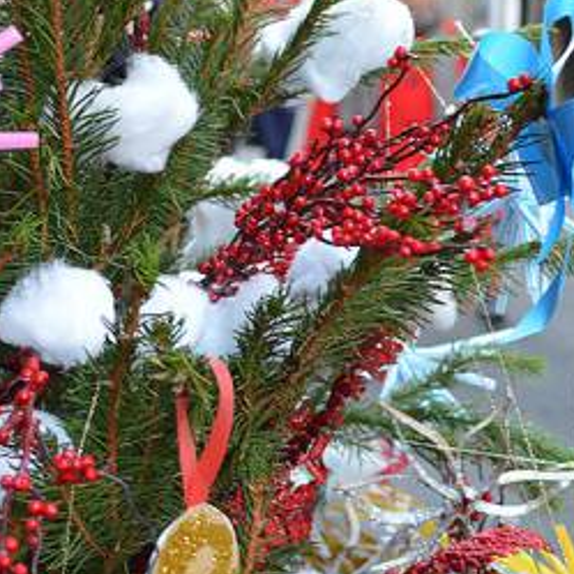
spatial distance the white cotton ball @ column 346, row 40 to the blue ribbon bow @ column 540, row 176	13 centimeters
the red ribbon @ column 215, row 441 range from camera	101 centimeters
distance from camera to the white cotton ball @ column 346, row 40	113 centimeters
point column 107, row 238 camera range	105 centimeters
point column 287, row 206 depth	106 centimeters
camera-to-point column 296, row 21 distance	112 centimeters
sensor-to-blue ribbon bow @ column 540, row 176 distance	107 centimeters
